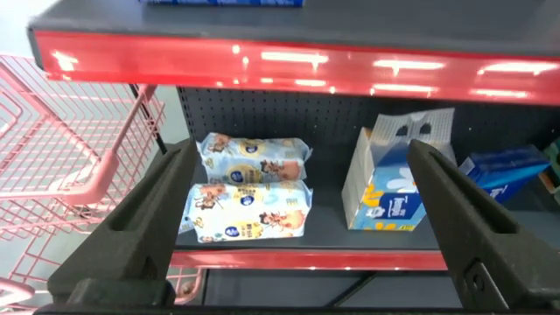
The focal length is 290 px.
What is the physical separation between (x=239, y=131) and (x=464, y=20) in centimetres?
54.3

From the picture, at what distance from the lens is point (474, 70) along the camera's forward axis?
24.8 centimetres

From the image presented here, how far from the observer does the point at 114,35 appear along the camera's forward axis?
0.239 metres

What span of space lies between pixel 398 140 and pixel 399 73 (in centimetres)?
24.1

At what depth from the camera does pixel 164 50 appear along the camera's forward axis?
0.785ft

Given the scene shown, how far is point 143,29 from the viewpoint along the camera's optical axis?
0.241m

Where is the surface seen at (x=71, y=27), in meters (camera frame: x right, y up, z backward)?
(-0.177, 0.112, -0.242)

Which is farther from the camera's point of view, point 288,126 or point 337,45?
point 288,126

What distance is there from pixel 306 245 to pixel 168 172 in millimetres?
501

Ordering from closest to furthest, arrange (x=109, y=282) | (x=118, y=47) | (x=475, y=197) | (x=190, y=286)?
1. (x=109, y=282)
2. (x=475, y=197)
3. (x=118, y=47)
4. (x=190, y=286)

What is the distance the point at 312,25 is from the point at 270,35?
0.042 m

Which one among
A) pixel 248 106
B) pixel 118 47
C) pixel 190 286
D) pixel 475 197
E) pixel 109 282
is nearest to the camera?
pixel 109 282

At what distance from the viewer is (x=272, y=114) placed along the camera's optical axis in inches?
27.00

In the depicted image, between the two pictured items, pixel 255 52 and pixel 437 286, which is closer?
pixel 255 52

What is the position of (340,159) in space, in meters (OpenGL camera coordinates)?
(0.156, -0.002, -0.719)

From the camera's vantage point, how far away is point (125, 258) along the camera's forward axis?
0.070m

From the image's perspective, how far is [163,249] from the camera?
9.1 centimetres

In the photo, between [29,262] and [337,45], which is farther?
[29,262]

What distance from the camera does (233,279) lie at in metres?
0.915

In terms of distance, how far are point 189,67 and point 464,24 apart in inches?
10.39

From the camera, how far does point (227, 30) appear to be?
245 mm

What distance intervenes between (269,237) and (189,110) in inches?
14.25

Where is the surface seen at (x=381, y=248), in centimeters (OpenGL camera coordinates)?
(20.6, -18.0, -57.0)
